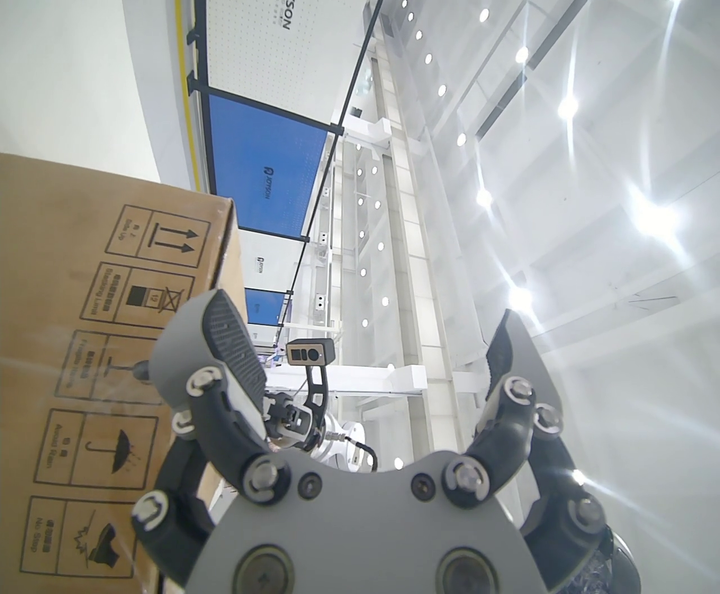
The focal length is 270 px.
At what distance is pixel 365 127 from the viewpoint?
21.653ft

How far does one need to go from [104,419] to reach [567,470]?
18.3 centimetres

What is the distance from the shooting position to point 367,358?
6875 millimetres

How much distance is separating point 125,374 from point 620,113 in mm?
4991

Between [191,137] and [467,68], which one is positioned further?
[467,68]

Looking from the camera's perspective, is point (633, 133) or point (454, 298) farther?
point (454, 298)

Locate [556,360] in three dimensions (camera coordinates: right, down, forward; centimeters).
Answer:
(272.5, 91.7, 379.1)

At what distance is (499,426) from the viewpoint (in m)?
0.069

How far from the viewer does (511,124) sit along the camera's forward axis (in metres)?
4.493

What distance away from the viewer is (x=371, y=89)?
7.388 metres

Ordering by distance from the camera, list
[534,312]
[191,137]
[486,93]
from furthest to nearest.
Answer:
[486,93]
[534,312]
[191,137]

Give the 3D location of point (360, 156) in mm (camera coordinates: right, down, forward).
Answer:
(-210, -4367, 8225)

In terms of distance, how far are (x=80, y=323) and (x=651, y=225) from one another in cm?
444.4

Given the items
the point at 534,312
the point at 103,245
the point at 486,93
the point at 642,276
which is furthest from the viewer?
the point at 486,93

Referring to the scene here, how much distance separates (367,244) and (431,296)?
2.629 metres

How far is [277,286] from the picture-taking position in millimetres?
3998

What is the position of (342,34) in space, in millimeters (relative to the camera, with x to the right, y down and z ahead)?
(-163, -1721, 1667)

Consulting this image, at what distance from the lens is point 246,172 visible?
98.00 inches

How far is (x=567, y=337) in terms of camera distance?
12.134 ft

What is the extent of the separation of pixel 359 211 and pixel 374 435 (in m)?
6.096

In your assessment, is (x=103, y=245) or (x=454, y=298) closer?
(x=103, y=245)

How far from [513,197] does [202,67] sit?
4546 mm

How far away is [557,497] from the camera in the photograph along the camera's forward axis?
0.060 meters
